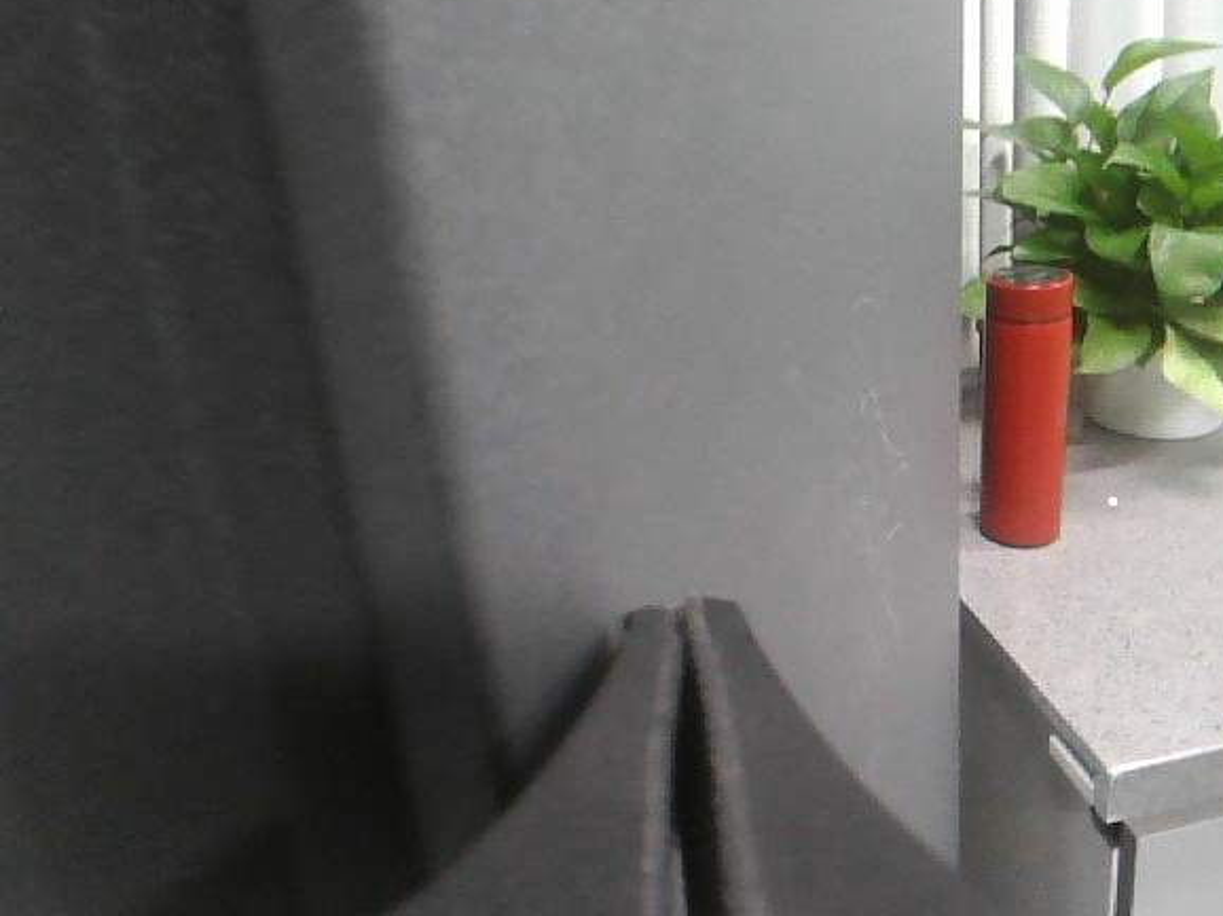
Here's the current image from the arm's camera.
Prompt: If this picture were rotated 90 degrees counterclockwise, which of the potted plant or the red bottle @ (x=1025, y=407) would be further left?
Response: The potted plant.

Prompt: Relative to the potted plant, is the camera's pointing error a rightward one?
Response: No.

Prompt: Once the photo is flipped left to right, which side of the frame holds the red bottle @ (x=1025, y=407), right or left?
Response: Left.

